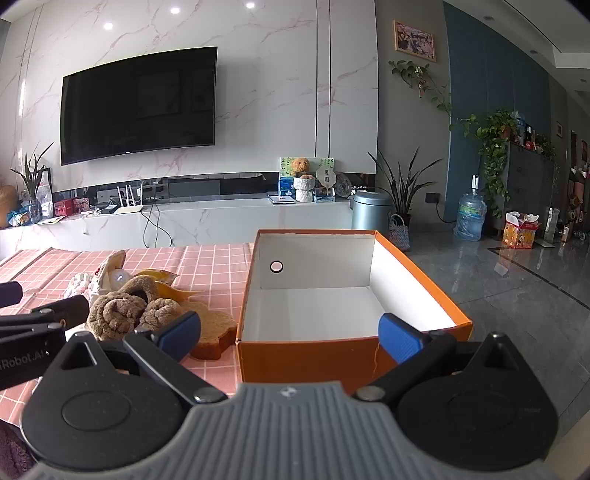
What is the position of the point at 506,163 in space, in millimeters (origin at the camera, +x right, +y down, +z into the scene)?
(1944, -777, 1846)

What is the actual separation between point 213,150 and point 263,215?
574 millimetres

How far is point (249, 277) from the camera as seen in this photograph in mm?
299

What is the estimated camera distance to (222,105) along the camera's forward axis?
1628mm

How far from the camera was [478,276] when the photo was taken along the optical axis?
1459mm

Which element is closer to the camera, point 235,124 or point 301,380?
point 301,380

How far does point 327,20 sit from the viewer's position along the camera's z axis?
1500 mm

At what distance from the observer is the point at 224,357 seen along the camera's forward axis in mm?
333

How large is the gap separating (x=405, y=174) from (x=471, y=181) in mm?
791

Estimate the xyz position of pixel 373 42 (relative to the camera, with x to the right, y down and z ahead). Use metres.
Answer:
(0.629, -1.573, 1.608)

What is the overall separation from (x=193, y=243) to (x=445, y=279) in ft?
5.07

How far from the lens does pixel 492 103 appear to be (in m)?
1.90

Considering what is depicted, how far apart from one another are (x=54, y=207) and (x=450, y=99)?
3.35 m

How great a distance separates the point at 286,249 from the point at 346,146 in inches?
64.13

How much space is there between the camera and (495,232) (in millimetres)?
2119

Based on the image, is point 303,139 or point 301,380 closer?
point 301,380

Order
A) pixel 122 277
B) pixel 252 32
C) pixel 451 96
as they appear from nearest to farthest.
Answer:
pixel 122 277
pixel 252 32
pixel 451 96

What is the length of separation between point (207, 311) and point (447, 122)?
2.44m

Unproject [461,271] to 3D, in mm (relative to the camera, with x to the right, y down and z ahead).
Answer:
(1083, 145, 1520)

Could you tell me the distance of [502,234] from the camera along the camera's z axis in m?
2.07

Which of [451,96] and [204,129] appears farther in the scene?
[451,96]

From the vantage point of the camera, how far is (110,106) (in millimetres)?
1370

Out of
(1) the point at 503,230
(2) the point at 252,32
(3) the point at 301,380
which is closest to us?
(3) the point at 301,380
